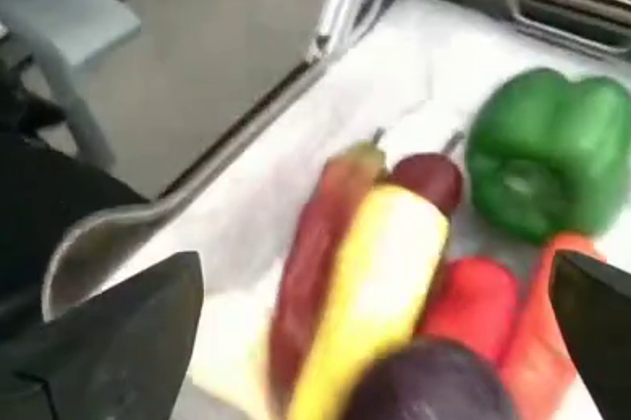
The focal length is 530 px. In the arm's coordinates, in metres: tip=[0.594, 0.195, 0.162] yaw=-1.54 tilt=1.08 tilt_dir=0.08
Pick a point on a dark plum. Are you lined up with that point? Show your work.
Dark plum: at (427, 409)
Going straight down, the gripper lands at: (378, 374)
Offset right in the picture ≈ 0.013 m
Offset up in the picture ≈ -0.011 m
Picture right, in the arm's axes = (cos(yaw), sin(yaw)) = (cos(-1.54), sin(-1.54)) = (0.031, -1.000)
Picture up, in the arm's axes = (-sin(yaw), cos(yaw)) = (1.000, 0.031)
Move = offset right × picture right + offset up × picture up = 0.013 × (0.031, -1.000) + (-0.011) × (1.000, 0.031) = (-0.011, -0.013) m
Target = tip + move = (0.594, 0.195) + (-0.011, -0.013) = (0.583, 0.182) m
Distance to move = √((-0.011)² + (-0.013)²) = 0.017 m
Lined up (within 0.02 m)? 0.017 < 0.02, so yes
